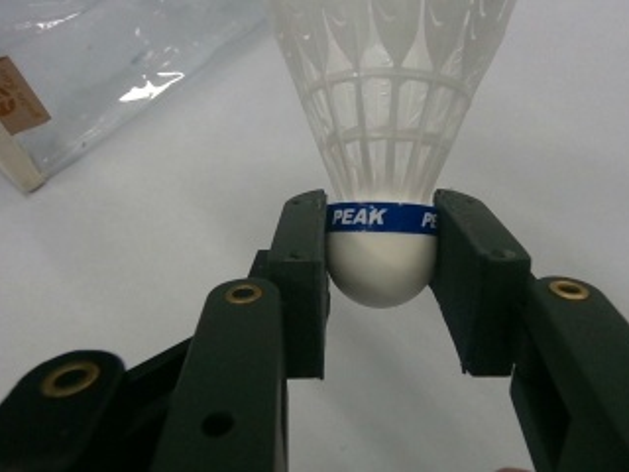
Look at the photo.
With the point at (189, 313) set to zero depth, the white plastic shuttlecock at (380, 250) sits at -0.089 m.
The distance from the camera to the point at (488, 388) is 0.145 m.
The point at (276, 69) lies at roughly 0.235 m from the camera.
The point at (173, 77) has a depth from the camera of 0.243 m.
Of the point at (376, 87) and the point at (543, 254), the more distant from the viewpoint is the point at (543, 254).
